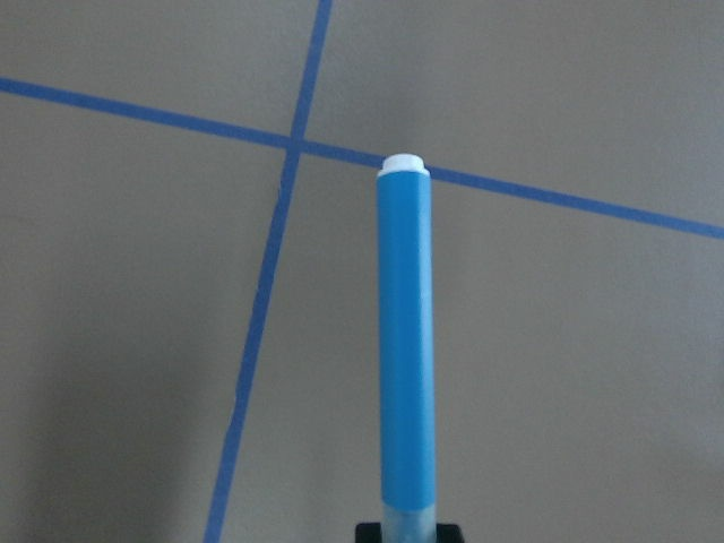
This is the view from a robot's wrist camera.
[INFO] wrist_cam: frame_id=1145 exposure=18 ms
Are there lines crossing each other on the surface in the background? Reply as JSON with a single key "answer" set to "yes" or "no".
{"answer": "yes"}
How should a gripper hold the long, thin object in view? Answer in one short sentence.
Grip it gently around the middle of its length so that it stays balanced and doesn't roll or slip.
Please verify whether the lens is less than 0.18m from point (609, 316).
no
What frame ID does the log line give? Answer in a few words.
Frame ID 1145
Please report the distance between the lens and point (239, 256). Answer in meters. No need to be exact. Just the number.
0.36
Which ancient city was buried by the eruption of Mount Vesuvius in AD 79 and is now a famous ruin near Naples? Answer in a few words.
Pompeii
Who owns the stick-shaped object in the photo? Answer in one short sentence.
I can't tell who owns it from the photo.
